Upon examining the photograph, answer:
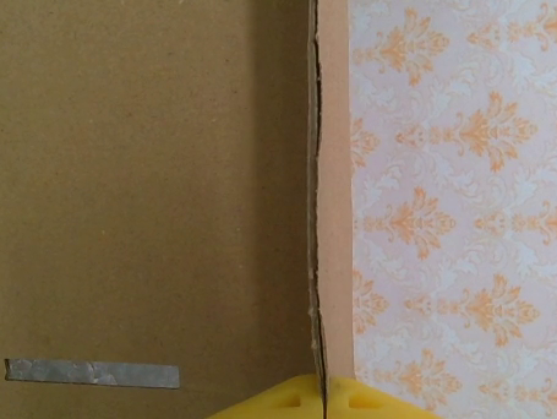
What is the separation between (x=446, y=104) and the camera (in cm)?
37.1

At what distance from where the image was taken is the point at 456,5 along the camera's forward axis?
35.7cm

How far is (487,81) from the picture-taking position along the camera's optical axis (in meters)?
0.352

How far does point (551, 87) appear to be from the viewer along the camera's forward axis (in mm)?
331

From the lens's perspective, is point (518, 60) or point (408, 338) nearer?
point (518, 60)

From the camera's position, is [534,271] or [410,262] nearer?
[534,271]

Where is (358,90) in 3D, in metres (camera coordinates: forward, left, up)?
(0.405, -0.068, 0.102)

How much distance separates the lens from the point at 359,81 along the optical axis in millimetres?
404

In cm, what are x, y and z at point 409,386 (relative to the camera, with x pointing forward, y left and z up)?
(41.7, -11.8, -15.9)

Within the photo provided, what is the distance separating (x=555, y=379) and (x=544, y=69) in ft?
0.786

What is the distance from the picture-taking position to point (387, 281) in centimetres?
41.5

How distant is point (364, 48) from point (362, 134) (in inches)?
2.79

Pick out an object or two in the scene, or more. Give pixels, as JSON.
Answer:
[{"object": "slit", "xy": [318, 177]}]

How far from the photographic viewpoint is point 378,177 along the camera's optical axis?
0.406 metres

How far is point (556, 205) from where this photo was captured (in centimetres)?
33.9

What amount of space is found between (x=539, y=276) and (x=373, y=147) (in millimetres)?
168

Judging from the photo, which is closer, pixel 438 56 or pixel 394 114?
pixel 438 56
